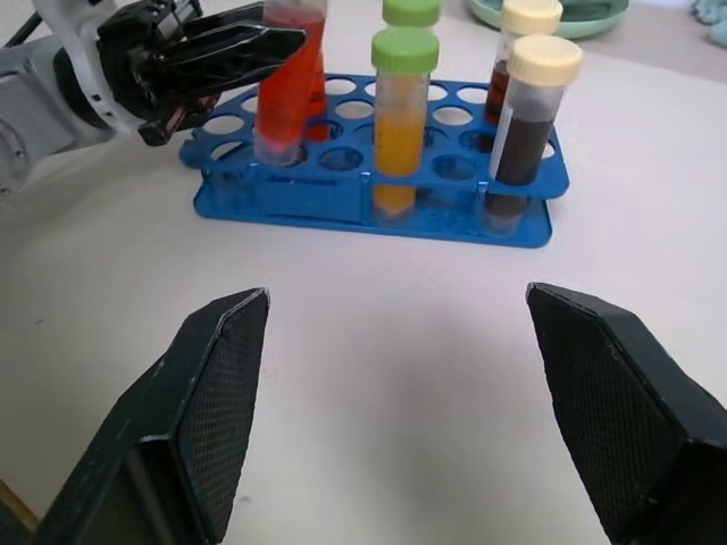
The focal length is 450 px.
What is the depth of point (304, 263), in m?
0.28
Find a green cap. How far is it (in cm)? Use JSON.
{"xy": [407, 51], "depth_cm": 21.4}
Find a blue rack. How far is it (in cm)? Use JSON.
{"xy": [324, 192], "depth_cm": 27.6}
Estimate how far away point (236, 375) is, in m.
0.08
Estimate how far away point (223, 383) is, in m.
0.07
